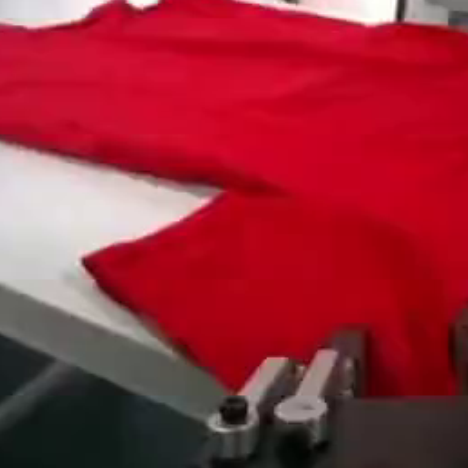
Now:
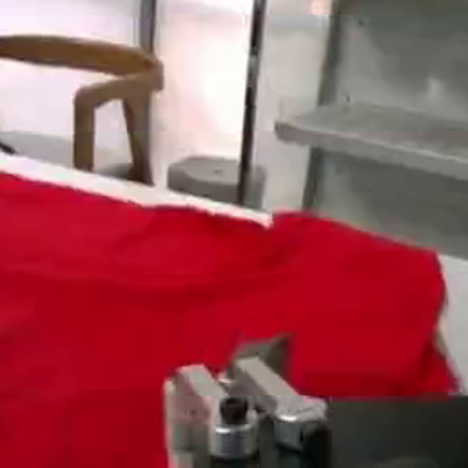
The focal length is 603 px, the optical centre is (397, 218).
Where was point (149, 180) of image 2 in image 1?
hidden
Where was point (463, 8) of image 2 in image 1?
out of view
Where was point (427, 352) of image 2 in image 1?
out of view
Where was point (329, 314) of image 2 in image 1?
out of view
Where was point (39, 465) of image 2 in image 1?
[389, 126]
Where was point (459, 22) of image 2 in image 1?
out of view
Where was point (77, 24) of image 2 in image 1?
out of view
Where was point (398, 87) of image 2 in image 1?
out of view
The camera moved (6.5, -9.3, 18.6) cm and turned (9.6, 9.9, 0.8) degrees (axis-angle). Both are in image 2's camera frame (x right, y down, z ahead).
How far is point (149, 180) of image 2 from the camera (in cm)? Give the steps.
Same point in image 1: hidden, so can't triangulate
Depth ~ 169.3 cm
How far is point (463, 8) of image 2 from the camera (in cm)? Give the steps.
Same point in image 1: out of view, so can't triangulate
Depth ~ 147.9 cm
